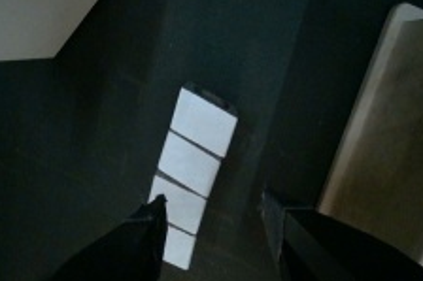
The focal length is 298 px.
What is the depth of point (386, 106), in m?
0.18
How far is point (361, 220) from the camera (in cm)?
16.8
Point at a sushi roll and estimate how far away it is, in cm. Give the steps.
Location: (195, 166)
Endpoints: (160, 167), (211, 184)
Size in the image = √((211 - 160)² + (184 - 167)²) = 54 px
True size ≈ 3.5 cm
Distance from the camera = focal length × true size / size in the image = 298 × 3.5 / 54 = 19.3 cm
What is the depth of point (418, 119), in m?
0.14
